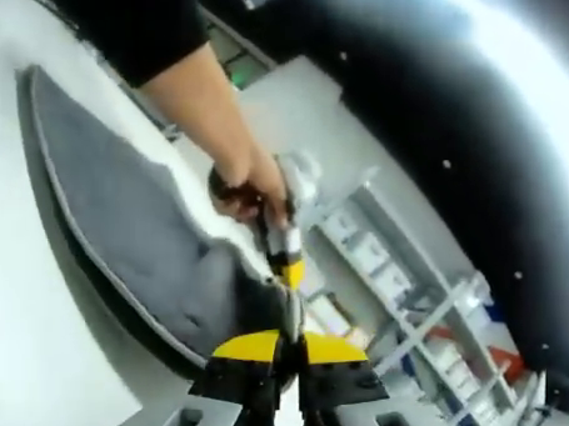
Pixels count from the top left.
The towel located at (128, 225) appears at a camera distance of 7 in.
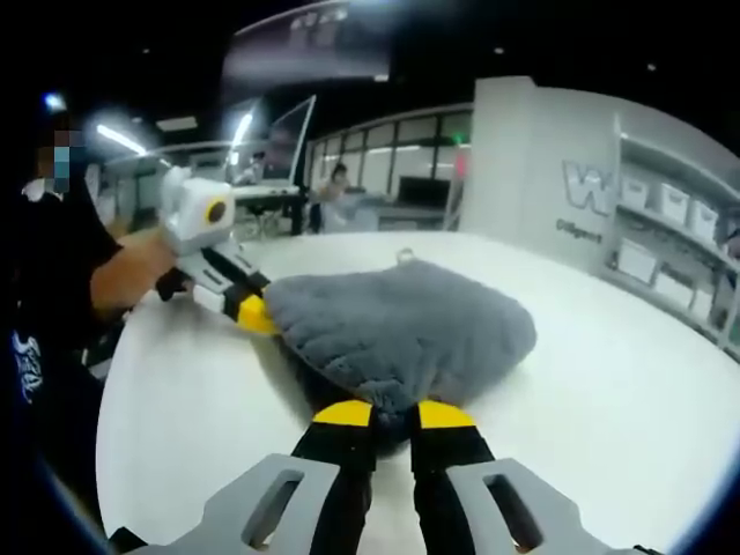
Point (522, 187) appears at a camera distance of 86 in.
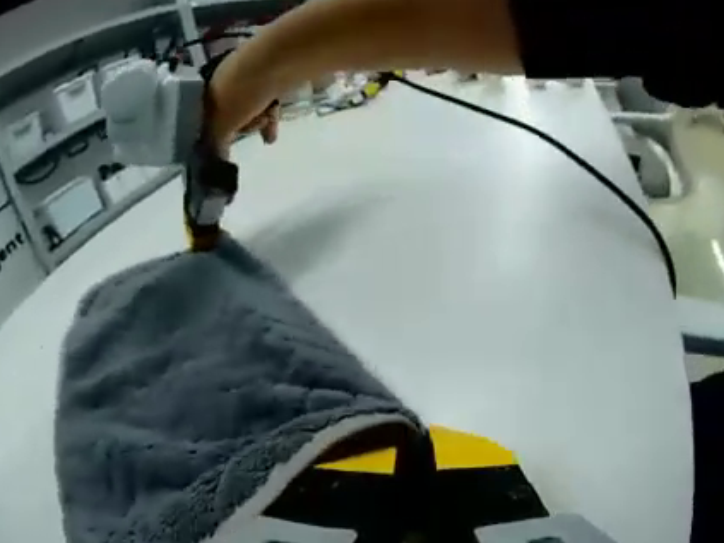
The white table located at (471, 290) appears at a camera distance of 7 in.
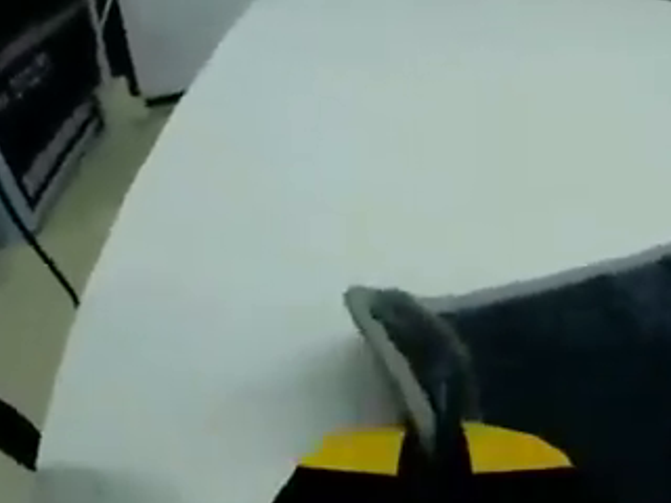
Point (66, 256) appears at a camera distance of 59 in.
